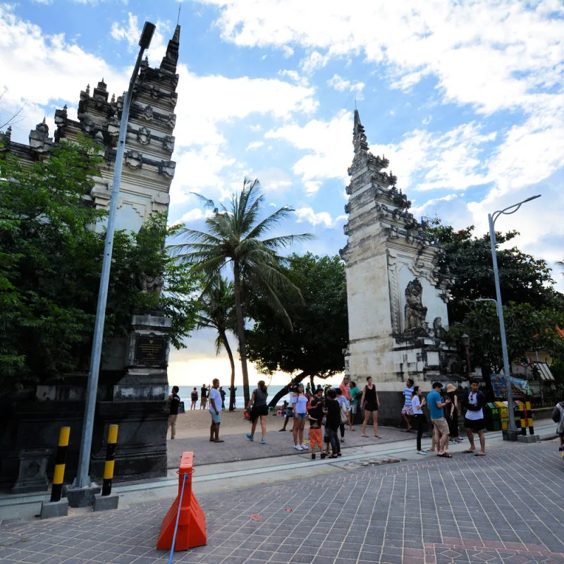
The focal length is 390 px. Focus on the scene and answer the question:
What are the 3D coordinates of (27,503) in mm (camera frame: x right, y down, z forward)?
(-4122, 3585, 6328)

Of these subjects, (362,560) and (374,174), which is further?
(374,174)

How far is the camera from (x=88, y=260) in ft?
25.2

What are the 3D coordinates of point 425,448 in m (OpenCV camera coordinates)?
(4.18, 4.86, 11.38)

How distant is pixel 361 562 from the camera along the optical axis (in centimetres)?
403

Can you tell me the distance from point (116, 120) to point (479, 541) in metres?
12.2

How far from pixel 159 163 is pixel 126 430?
7.21 m

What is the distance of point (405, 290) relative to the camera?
680 inches

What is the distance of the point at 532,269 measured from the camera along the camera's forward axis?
80.3ft

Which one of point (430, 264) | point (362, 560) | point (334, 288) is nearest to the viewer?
point (362, 560)

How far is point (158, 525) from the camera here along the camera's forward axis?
5.15 meters

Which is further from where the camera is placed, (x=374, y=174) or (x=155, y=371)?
(x=374, y=174)

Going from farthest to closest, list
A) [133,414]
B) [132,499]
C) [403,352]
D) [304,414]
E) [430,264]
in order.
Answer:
1. [430,264]
2. [403,352]
3. [304,414]
4. [133,414]
5. [132,499]

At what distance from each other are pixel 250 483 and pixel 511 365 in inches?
837

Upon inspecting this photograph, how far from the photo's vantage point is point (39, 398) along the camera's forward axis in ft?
25.1

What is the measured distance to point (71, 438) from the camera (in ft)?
25.6

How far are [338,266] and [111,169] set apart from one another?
20147 mm

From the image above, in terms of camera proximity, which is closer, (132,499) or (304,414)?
(132,499)

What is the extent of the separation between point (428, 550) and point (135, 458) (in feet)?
19.0

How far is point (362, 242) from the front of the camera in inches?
734

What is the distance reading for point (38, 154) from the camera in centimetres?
1031

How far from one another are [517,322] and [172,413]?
15.8 metres

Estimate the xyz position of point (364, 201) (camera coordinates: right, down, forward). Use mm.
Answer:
(3996, -3894, 18984)
